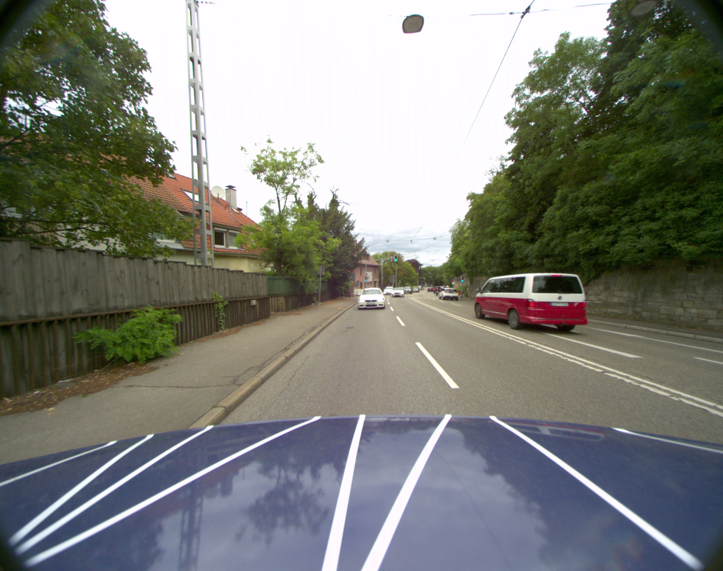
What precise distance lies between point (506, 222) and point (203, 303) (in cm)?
2101

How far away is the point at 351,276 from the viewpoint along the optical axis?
2754 centimetres

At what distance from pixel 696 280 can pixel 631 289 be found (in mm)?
2298

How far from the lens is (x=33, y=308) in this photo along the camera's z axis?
3.43 metres

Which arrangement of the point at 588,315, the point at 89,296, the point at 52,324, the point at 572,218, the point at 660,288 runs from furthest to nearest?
the point at 572,218, the point at 660,288, the point at 588,315, the point at 89,296, the point at 52,324

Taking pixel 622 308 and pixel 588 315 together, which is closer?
pixel 588 315

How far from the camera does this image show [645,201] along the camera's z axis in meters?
9.89

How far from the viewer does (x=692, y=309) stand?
8.97 metres

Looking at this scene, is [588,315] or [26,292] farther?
[588,315]

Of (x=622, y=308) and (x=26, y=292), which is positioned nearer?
(x=26, y=292)

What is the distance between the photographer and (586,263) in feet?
42.1

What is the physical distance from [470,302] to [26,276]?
32059 mm

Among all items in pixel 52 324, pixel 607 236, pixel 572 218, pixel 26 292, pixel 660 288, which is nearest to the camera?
pixel 26 292

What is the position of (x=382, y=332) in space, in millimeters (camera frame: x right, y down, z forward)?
(746, 1697, 9828)

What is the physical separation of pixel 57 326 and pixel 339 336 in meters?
6.40

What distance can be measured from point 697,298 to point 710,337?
1395mm

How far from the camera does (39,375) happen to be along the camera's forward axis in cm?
347

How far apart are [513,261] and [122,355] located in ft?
74.5

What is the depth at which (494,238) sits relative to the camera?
25940 mm

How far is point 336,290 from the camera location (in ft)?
92.5

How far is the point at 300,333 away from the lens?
28.0ft

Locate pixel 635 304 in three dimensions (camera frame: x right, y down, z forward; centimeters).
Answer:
(1182, 69, 1100)

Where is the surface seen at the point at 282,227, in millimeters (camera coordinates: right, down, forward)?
(-3932, -2960, 12472)
